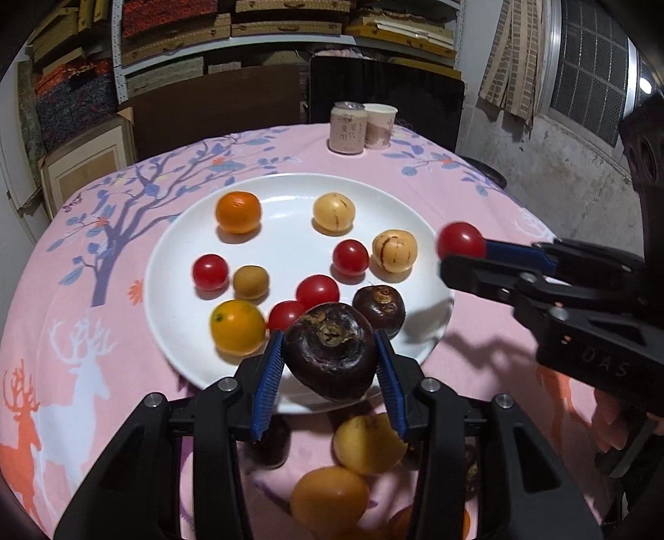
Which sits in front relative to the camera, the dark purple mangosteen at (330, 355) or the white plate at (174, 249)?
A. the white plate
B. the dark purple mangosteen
B
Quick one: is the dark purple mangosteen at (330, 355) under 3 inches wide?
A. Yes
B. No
A
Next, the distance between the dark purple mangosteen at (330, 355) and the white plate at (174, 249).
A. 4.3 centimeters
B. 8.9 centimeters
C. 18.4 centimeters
C
